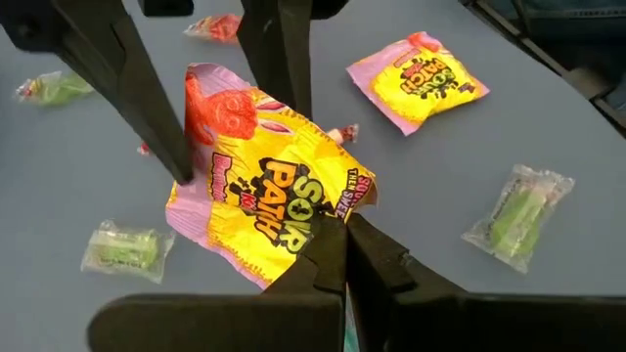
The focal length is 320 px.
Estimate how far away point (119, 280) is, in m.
0.213
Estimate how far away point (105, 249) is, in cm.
21.5
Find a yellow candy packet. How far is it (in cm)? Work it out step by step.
Location: (412, 77)
Opposite edges: (374, 102), (457, 59)
Span in pixels = sqrt((457 - 374)**2 + (102 - 59)**2) = 93 px
True span ~ 7.3 cm
Depth = focal length * true span / span in pixels = 320 * 7.3 / 93 = 25.1 cm
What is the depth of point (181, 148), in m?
0.098
